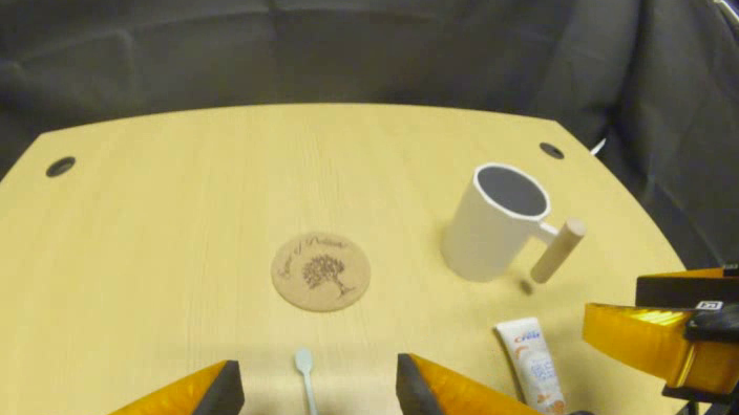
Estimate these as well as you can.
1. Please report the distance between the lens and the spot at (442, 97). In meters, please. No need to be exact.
~0.81 m.
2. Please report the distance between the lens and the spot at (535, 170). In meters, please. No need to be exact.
~0.56 m.
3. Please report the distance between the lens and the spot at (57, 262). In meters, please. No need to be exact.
~0.28 m.
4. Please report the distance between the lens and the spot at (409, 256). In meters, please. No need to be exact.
~0.38 m.
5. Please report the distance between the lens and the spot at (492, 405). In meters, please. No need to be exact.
~0.10 m.
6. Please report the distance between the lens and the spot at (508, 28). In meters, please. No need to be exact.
~0.66 m.
